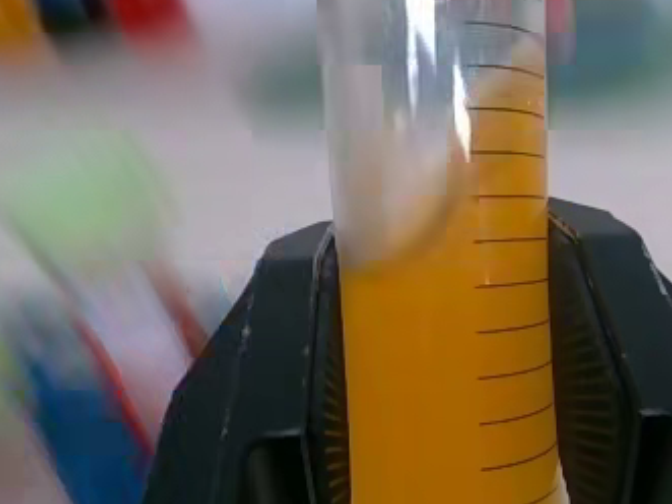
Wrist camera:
### distance camera the spot at pixel [500, 307]
[A] 90 mm
[B] 43 mm
[C] 62 mm
[D] 30 mm
A

### distance camera the spot at pixel [524, 372]
[A] 371 mm
[B] 92 mm
[C] 184 mm
B

### distance camera the spot at pixel [137, 370]
[A] 269 mm
[B] 186 mm
B

